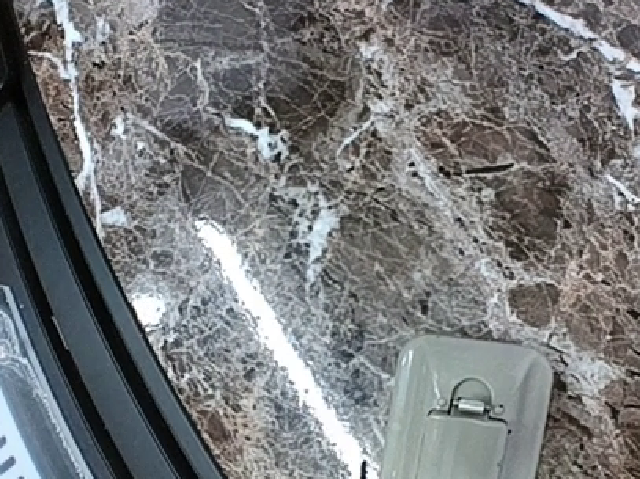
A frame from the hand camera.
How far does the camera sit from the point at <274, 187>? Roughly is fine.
20 cm.
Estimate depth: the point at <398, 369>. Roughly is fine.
16 cm.
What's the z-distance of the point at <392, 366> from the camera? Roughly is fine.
18 cm.
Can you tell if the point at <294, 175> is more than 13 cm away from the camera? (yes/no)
Yes.
